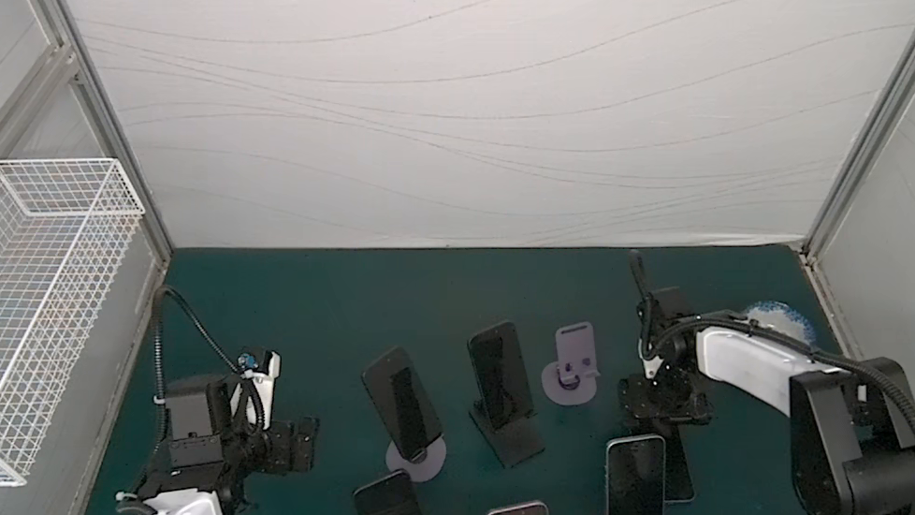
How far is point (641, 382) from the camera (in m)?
0.940
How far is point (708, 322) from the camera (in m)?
0.772
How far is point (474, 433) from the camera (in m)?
1.010
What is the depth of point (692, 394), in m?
0.843
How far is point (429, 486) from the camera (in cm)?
96.9
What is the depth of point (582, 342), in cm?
99.4
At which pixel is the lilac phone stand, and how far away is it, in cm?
(572, 379), 100.7 cm
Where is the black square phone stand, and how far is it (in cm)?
(514, 435), 99.3 cm
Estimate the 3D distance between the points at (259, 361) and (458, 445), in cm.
33.6
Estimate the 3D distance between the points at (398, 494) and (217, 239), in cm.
69.5
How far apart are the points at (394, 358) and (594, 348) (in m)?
0.308
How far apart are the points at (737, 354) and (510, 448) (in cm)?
39.6
